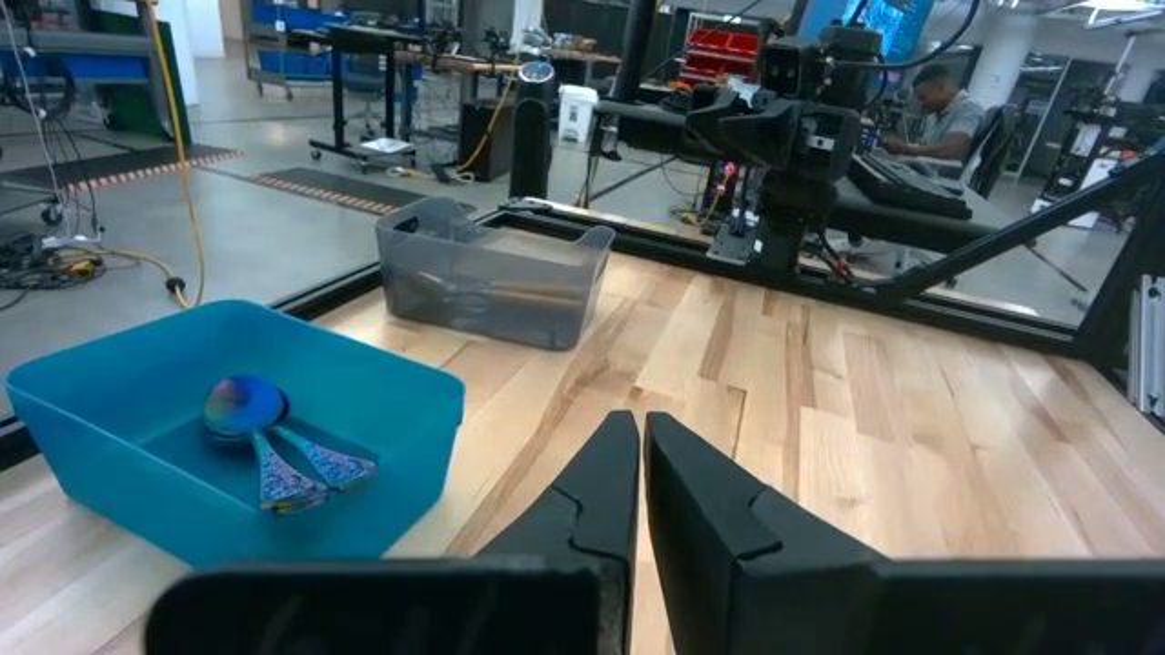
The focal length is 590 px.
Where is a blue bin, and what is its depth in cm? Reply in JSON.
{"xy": [106, 397], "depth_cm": 31.2}
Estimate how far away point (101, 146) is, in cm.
379.9
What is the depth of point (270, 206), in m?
3.412
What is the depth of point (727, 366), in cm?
52.9
